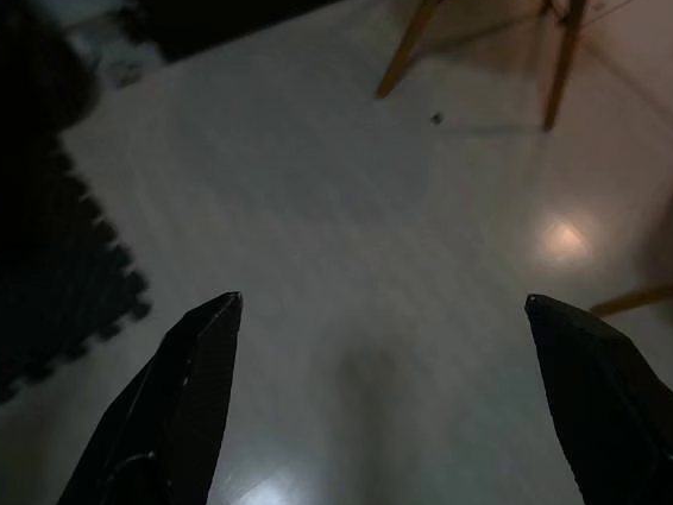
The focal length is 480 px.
- how far is it point (522, 89) to point (197, 406)
Use m.
- 1.055 m.
- How much farther away does point (80, 207) sit than point (197, 406)? Use m.
- 0.750 m.
- Judging from the image, how far is point (121, 333) from point (24, 13)? Use m.
- 0.534 m.
- Please report the distance between the lens and point (6, 310). Use m.
- 0.767 m.
